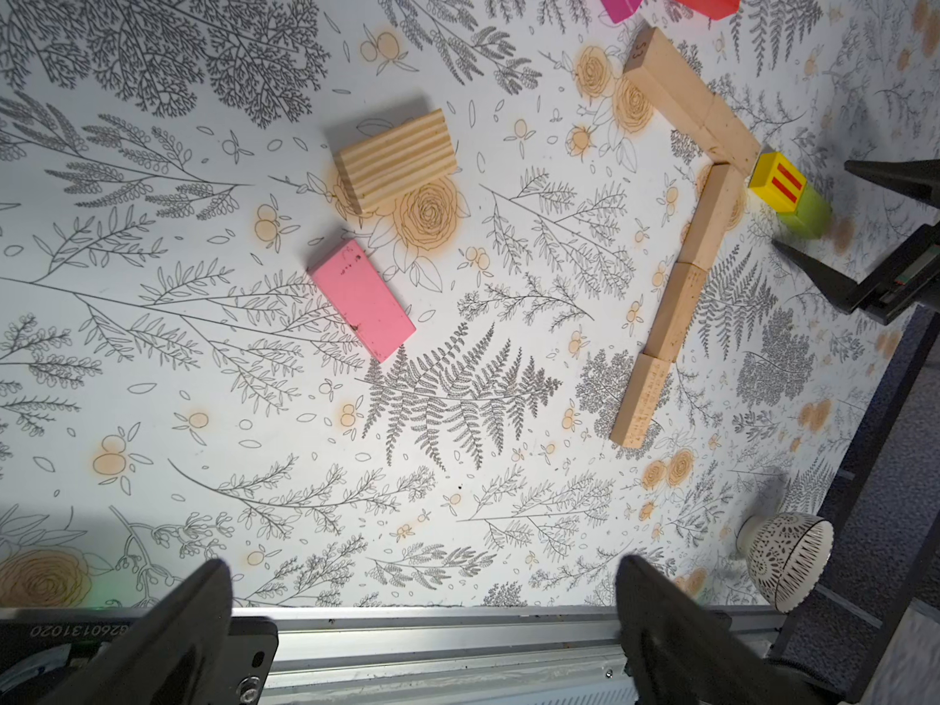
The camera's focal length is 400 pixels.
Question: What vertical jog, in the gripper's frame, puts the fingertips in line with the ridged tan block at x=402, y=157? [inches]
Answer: The up/down offset of the ridged tan block at x=402, y=157 from the tool axis, in the gripper's own frame, is 3.1 in up.

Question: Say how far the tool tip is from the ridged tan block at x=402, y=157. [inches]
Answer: The distance separating the ridged tan block at x=402, y=157 from the fingertips is 7.0 in.

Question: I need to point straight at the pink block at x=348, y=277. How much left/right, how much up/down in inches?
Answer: The gripper is lined up with the pink block at x=348, y=277 once it moves 1.4 in left and 1.1 in up.

